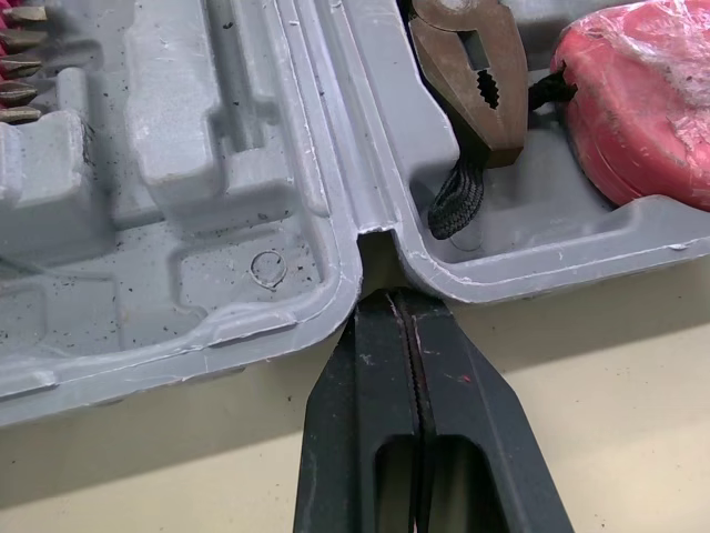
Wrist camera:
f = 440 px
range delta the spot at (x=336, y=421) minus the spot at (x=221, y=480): -0.026 m
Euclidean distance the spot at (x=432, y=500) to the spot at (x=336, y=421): 0.018 m
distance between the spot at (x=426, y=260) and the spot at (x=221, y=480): 0.061 m
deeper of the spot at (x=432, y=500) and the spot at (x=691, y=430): the spot at (x=691, y=430)
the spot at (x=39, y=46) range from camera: 0.109 m
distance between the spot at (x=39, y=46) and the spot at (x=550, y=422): 0.152 m
